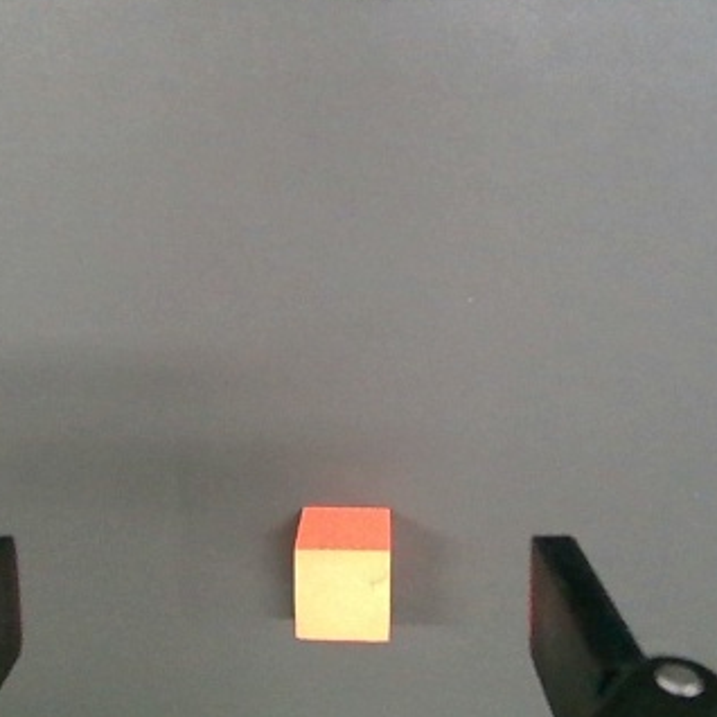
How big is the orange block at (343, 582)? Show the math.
Real span ~ 8.2 cm
Opposite edges: (343, 508), (343, 639)
Span in the image = 639 - 508 = 131 px
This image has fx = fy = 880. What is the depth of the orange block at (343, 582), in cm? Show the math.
Distance = focal length * real span / span in the image = 880 * 8.2 / 131 = 55.1 cm
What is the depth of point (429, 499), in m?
0.599
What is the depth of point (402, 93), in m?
0.555
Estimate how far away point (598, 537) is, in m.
0.595
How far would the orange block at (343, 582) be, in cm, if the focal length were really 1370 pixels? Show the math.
Distance = focal length * real span / span in the image = 1370 * 8.2 / 131 = 85.8 cm
